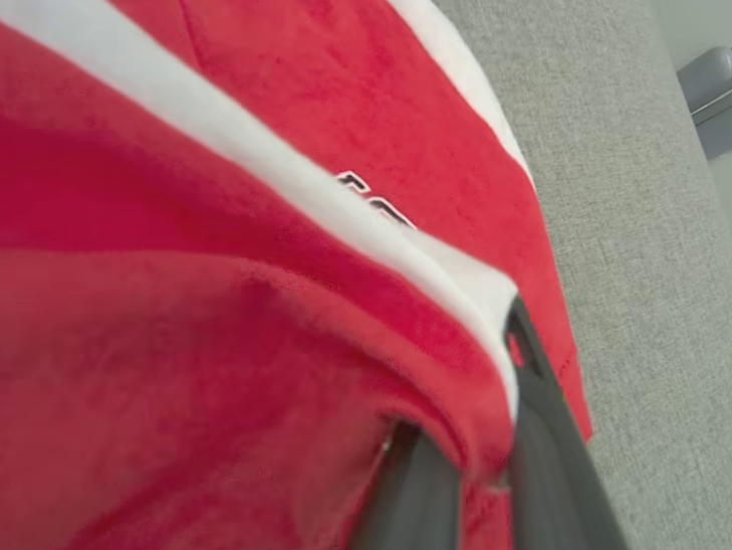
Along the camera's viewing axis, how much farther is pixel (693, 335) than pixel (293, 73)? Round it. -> In this image, pixel (693, 335) is behind pixel (293, 73) by roughly 2 inches.
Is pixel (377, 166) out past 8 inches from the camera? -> No.
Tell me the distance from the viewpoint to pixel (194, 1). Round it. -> The range from the camera to pixel (194, 1) is 5 inches.
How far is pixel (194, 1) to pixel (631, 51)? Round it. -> Taking depth into account, pixel (194, 1) and pixel (631, 51) are 7 inches apart.
